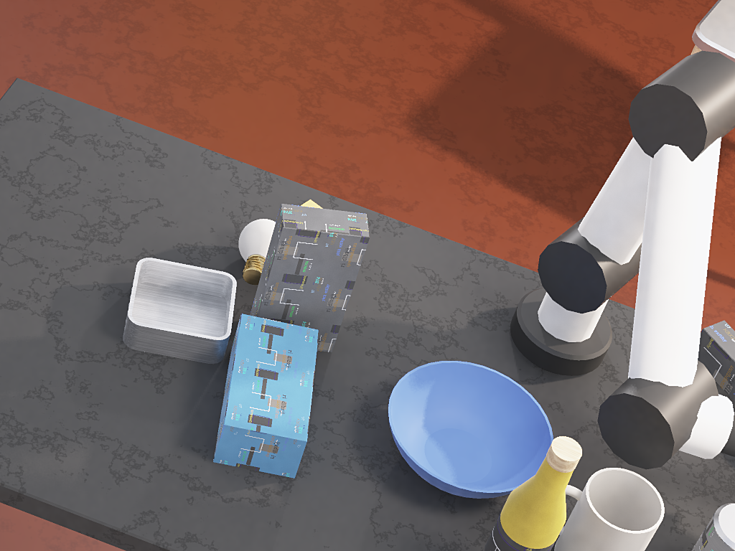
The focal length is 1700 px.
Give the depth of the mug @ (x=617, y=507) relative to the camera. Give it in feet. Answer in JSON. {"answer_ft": 5.9}
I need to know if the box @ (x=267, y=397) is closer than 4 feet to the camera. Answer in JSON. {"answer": false}
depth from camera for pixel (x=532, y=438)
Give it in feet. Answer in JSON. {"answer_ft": 6.1}
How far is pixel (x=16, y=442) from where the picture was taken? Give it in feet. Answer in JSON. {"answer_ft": 5.7}
